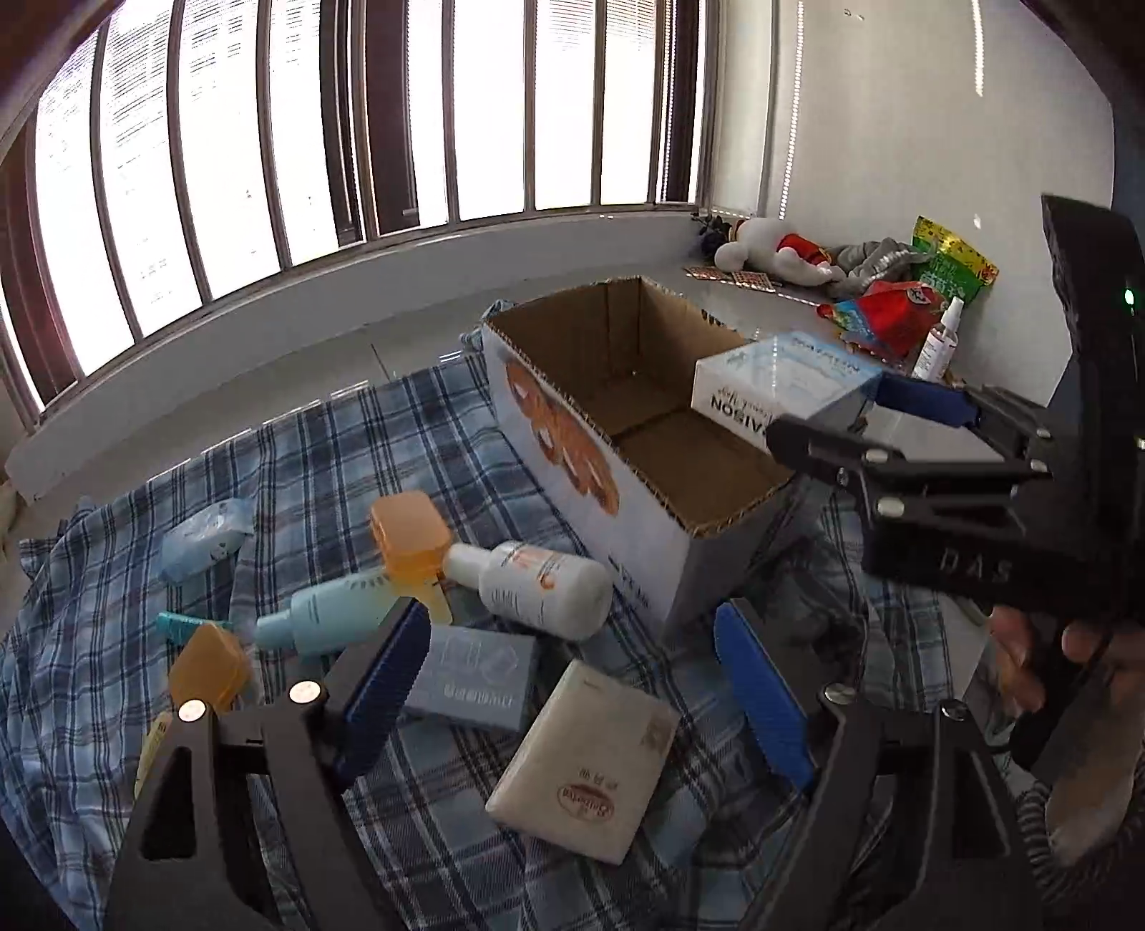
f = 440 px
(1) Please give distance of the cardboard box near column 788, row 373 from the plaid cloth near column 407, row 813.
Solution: Approximately 25.6 cm.
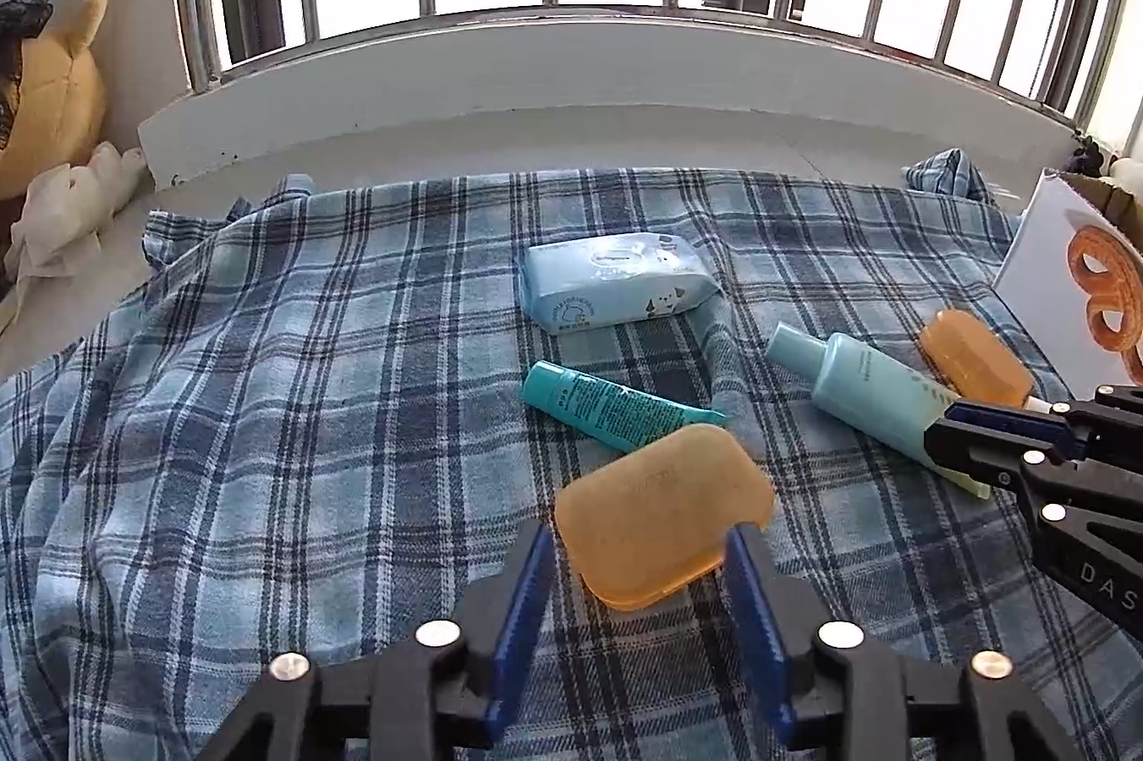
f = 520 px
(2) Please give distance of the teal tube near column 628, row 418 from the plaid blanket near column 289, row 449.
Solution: Approximately 13.2 cm.
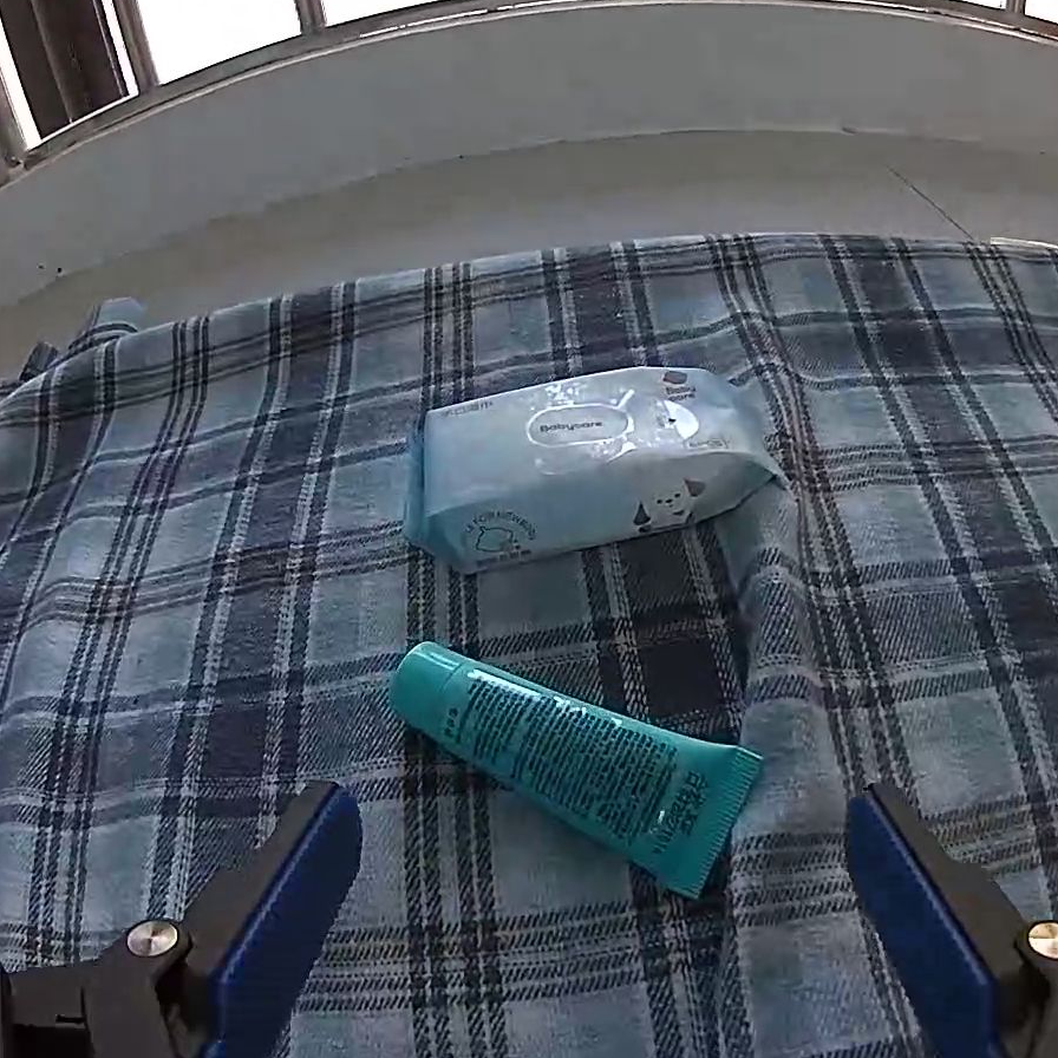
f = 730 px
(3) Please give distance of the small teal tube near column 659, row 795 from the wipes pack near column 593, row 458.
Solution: Approximately 7.5 cm.
